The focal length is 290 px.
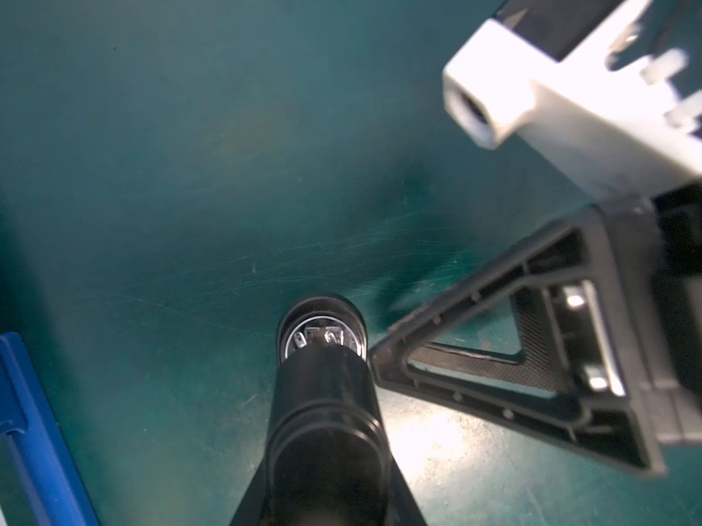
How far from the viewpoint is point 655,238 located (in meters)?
0.090

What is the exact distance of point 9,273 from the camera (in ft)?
0.480

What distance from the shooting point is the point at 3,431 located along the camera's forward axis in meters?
0.126

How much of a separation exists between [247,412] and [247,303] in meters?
0.059

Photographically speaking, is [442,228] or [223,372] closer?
[223,372]

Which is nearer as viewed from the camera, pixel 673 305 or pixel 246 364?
pixel 673 305

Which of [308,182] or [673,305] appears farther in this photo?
[308,182]

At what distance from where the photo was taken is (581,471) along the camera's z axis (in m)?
0.192

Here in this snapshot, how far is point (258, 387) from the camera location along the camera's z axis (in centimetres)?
16.4

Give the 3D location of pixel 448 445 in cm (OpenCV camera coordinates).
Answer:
(5.8, 10.3, 18.0)

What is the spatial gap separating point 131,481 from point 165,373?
6.0cm

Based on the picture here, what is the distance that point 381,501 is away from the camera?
2.67 inches

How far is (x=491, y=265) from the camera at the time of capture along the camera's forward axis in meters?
0.110

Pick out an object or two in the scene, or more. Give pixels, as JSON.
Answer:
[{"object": "black tube", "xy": [325, 410]}]

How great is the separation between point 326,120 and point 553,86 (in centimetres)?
11.5

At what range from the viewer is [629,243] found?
9.1 cm

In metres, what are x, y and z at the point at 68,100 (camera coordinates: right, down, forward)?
(-0.160, -0.086, 0.156)

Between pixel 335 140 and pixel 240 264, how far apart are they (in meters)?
0.089
